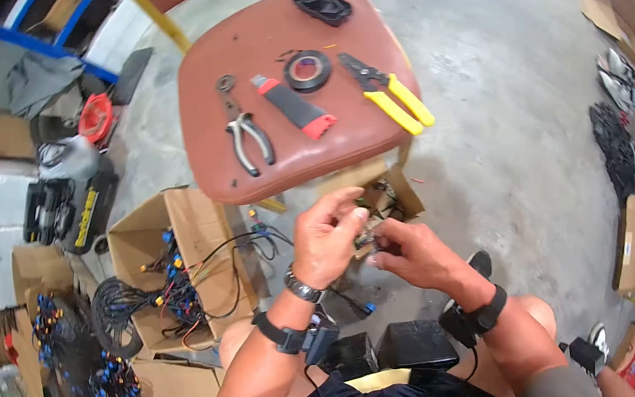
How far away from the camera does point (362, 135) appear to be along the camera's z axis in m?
0.352

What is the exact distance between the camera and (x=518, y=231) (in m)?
0.680

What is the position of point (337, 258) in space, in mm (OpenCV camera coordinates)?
(22, 69, 298)

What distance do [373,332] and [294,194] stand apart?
508 mm

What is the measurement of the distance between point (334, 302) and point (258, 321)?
51.7 cm

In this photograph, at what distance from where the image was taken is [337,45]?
14.53 inches

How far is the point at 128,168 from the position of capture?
1.004 m

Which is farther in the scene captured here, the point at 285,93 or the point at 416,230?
the point at 285,93

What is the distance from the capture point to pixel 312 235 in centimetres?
29.9

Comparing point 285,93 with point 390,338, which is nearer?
point 285,93

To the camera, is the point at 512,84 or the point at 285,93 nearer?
the point at 285,93

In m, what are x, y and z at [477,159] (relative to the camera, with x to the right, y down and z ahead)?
(0.496, -0.133, 0.711)

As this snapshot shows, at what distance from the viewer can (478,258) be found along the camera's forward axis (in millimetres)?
700

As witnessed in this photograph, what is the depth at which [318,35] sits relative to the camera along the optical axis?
0.377 metres

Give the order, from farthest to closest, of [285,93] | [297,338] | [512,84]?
1. [512,84]
2. [285,93]
3. [297,338]

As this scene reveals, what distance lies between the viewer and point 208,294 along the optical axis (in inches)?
22.97

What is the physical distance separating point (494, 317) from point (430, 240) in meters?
0.138

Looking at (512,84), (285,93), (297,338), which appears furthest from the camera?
(512,84)

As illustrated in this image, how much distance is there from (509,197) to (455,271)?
604mm

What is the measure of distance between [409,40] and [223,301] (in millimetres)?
1040

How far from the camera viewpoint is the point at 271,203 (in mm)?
798

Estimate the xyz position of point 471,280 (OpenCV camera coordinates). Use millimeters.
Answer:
(197, 102, 286)

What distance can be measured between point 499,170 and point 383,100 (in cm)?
60.8
